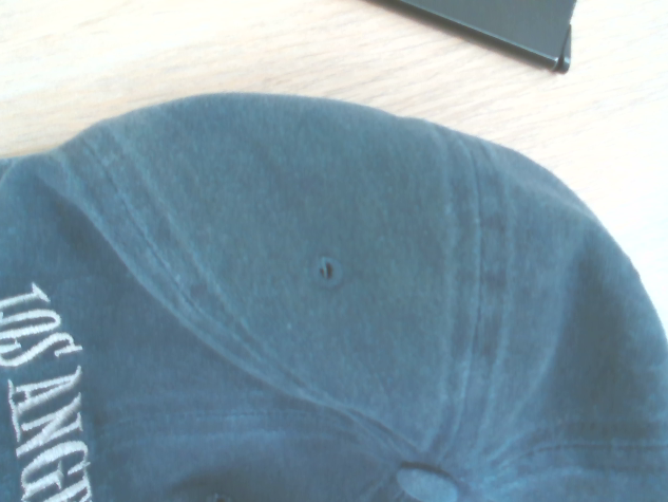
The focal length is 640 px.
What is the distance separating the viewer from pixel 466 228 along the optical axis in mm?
146

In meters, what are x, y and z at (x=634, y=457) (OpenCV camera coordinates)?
(0.069, 0.048, 0.149)

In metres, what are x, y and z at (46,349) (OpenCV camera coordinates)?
(-0.072, 0.025, 0.162)

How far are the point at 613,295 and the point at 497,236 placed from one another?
1.20 inches

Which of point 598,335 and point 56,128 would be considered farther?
point 56,128

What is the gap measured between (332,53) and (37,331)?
11.9cm

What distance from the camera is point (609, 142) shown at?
21.7 cm

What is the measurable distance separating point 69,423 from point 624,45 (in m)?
0.209

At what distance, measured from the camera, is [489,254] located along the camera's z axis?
0.146 m

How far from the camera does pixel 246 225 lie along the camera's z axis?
0.149 metres

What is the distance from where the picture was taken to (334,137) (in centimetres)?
15.4

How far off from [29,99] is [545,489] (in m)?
0.181

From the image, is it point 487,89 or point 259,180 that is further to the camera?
point 487,89

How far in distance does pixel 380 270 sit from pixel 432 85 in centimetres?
8.8

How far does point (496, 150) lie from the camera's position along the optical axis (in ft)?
0.514

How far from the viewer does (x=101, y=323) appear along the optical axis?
0.169 meters

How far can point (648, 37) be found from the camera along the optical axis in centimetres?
22.0

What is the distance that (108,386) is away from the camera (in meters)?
0.176

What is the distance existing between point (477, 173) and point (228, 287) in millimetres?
63

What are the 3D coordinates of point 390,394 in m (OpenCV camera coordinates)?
(0.013, 0.034, 0.150)

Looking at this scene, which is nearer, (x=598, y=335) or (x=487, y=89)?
(x=598, y=335)
